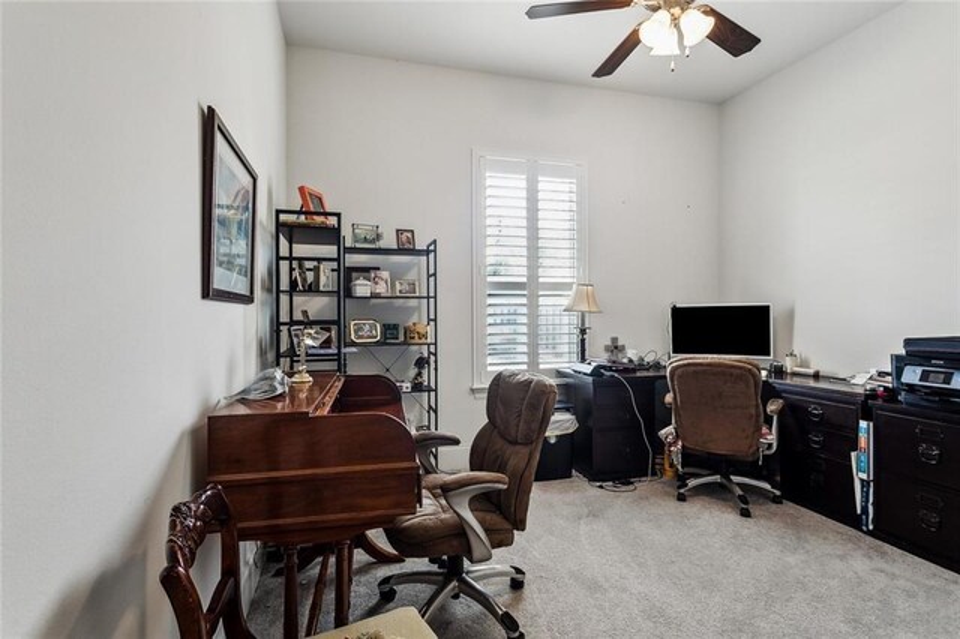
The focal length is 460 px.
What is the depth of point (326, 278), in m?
3.02
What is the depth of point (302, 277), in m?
2.95
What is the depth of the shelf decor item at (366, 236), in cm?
337.3
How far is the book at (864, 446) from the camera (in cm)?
262.9
